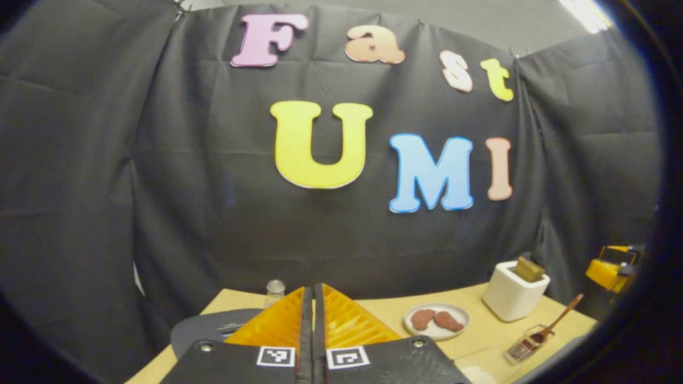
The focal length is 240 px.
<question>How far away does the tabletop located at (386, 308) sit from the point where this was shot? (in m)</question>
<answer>~0.801 metres.</answer>
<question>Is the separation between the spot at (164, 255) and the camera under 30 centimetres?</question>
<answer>No.</answer>
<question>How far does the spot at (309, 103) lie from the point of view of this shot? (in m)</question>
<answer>~0.814 metres.</answer>
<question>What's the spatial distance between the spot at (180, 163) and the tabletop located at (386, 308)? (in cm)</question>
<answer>~101.5 centimetres.</answer>
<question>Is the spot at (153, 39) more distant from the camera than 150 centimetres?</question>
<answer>No.</answer>
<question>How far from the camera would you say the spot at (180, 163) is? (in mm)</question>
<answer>~737 millimetres.</answer>
